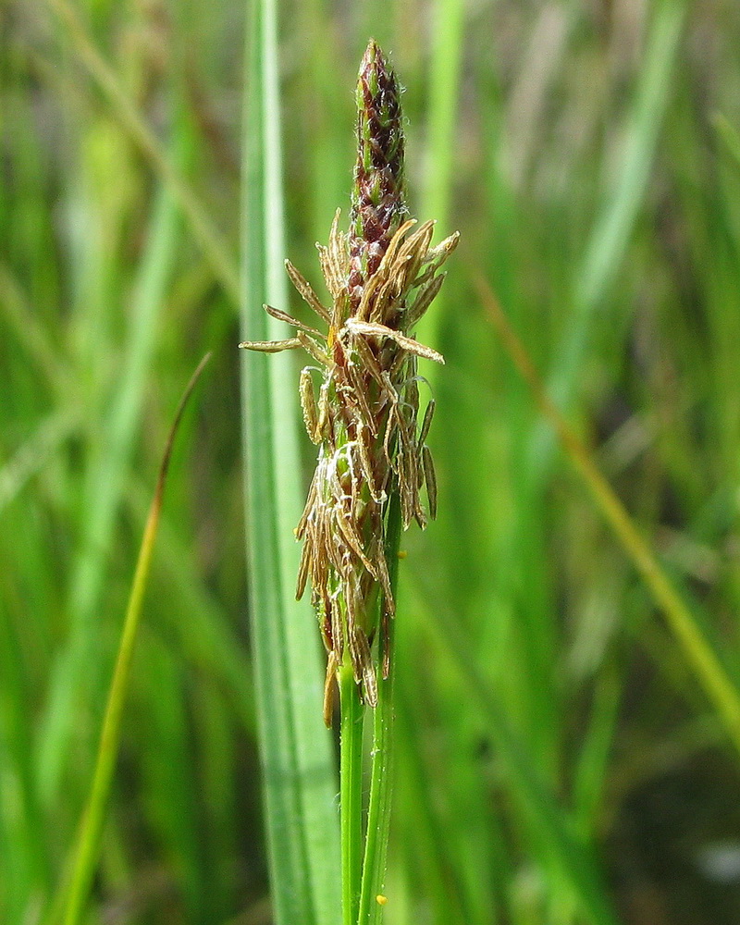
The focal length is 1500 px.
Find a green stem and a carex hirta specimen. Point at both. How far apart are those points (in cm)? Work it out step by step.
Green stem: at (379, 751), depth: about 6.6 cm
Carex hirta specimen: at (364, 388), depth: about 6.5 cm
Gap in the image plane: about 1.6 cm
Depth gap = 6.6 - 6.5 = 0.1 cm
Total distance = sqrt(gap in the image plane^2 + depth gap^2) = sqrt(1.6^2 + 0.1^2) = 1.6 cm
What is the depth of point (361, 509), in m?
0.07
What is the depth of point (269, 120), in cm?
9.4
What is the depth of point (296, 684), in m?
0.08
